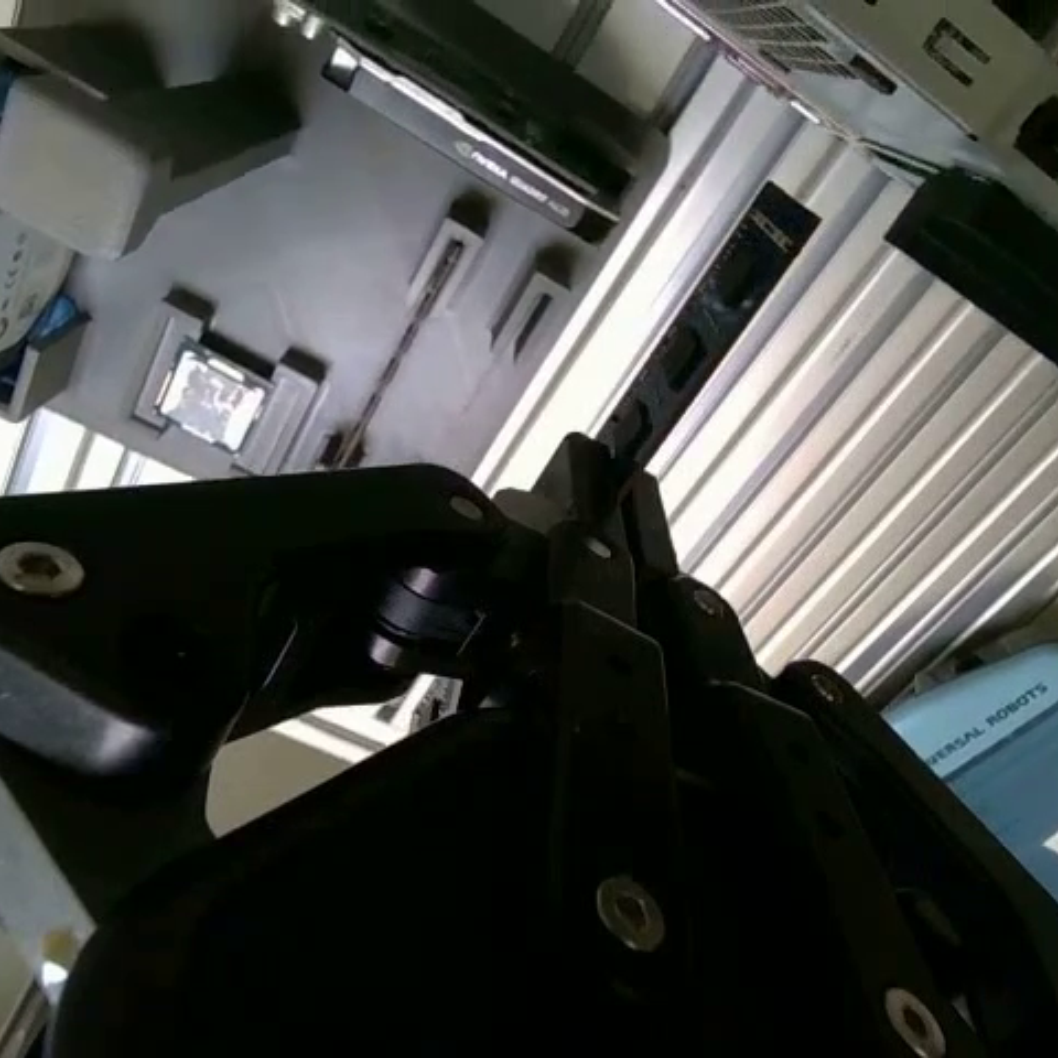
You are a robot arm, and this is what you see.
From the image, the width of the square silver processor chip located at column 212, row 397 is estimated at 4 cm.
